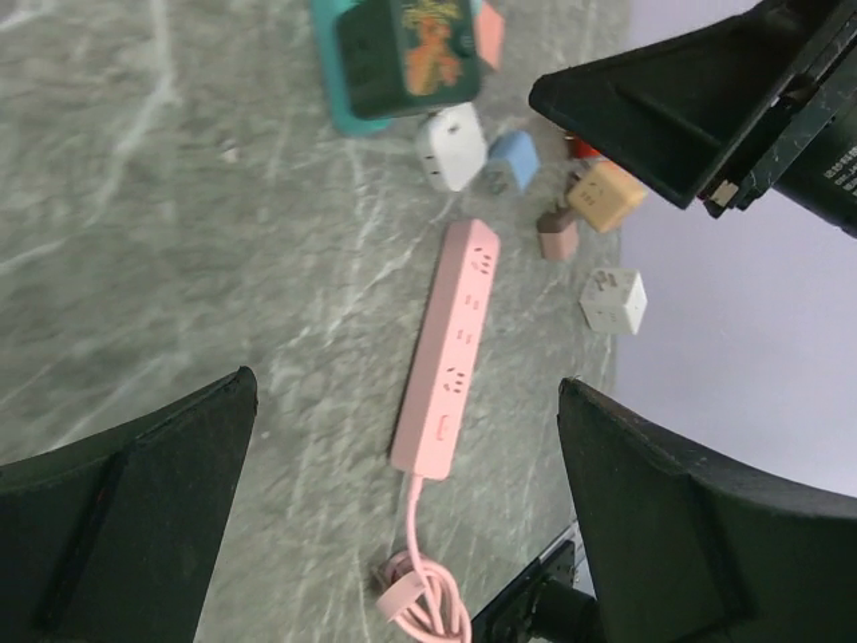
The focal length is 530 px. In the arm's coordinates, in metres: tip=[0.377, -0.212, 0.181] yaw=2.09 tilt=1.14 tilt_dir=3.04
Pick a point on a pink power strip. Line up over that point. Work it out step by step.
Pink power strip: pixel (445, 362)
Going straight down, the gripper lands at: (145, 348)
Offset right in the image: about 0.200 m
Offset up in the image: about -0.020 m
Image right, in the arm's axes = (cos(yaw), sin(yaw)) = (cos(2.09), sin(2.09)) = (-0.496, 0.868)
Image up, in the arm's axes = (-sin(yaw), cos(yaw)) = (-0.868, -0.496)
Move = offset right * image right + offset up * image up = 0.200 * (-0.496, 0.868) + (-0.020) * (-0.868, -0.496) = (-0.082, 0.184) m
Goal = tip + move = (0.377, -0.212) + (-0.082, 0.184) = (0.295, -0.028) m
Length of the move = sqrt((-0.082)^2 + 0.184^2) = 0.201 m
Lined up before moving (within 0.02 m)? 0.201 >= 0.02, so no
